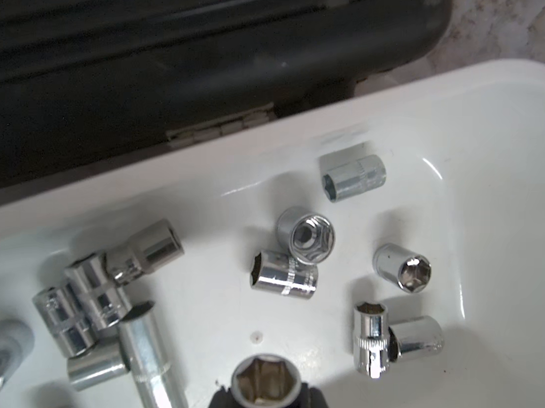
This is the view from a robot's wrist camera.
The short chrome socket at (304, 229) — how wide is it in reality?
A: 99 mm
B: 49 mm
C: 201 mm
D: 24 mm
D
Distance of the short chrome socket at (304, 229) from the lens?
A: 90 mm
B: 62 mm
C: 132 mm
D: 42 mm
C
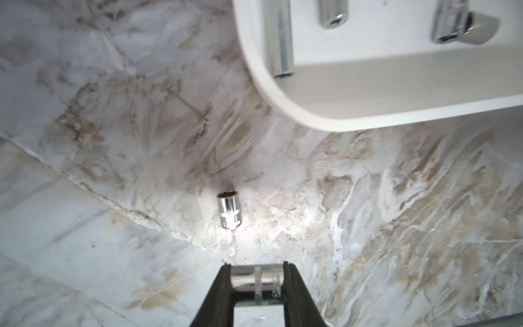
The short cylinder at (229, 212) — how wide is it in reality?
17 mm
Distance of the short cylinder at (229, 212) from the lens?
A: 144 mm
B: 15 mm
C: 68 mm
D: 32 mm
A
